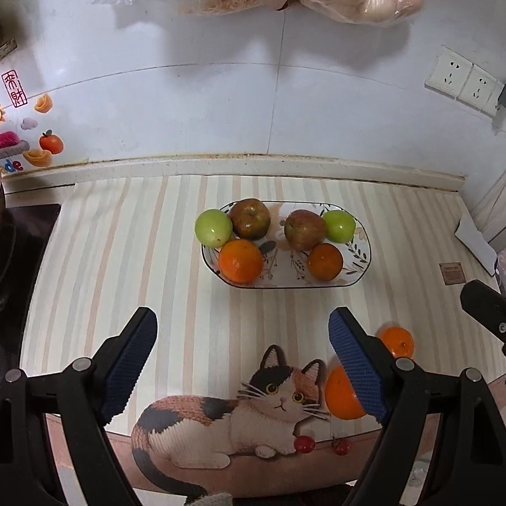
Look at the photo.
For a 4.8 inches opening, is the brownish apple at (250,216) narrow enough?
yes
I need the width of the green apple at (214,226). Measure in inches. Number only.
2.1
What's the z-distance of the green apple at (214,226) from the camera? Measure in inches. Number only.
14.5
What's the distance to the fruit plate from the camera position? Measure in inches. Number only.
16.4
